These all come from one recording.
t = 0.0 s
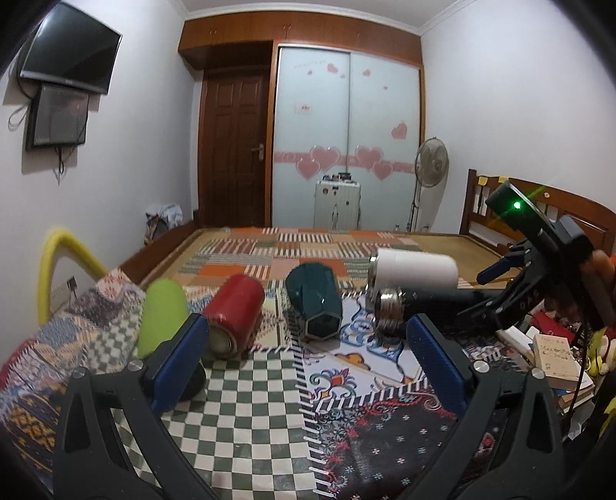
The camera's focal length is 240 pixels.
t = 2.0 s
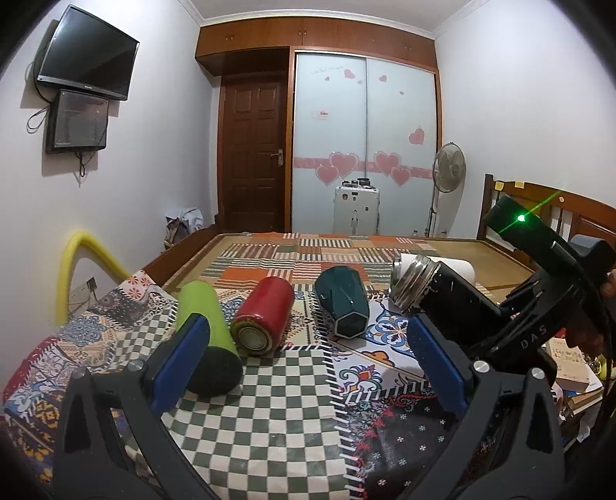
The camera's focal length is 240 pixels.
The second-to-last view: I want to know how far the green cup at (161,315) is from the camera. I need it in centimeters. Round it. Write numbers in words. twenty centimetres
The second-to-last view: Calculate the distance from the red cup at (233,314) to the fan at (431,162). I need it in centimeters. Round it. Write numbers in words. one hundred ninety centimetres
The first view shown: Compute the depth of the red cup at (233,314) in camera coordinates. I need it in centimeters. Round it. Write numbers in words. twenty-three centimetres
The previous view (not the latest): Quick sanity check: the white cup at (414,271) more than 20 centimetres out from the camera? yep
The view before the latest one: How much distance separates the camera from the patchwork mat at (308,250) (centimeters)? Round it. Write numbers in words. one hundred ten centimetres
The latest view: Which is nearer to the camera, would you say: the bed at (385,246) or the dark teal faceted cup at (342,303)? the dark teal faceted cup
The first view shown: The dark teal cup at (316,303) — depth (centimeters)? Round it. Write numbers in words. twenty-six centimetres
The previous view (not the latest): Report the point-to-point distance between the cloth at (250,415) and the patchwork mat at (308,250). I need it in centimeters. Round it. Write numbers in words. ninety-four centimetres
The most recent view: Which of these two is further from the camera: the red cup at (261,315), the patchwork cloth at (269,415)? the red cup
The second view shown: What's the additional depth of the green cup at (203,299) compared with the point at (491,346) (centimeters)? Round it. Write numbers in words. fifteen centimetres
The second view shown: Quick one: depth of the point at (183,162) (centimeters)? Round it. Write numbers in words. one hundred ninety-five centimetres
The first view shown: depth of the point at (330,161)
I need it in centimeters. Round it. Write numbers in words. two hundred nine centimetres
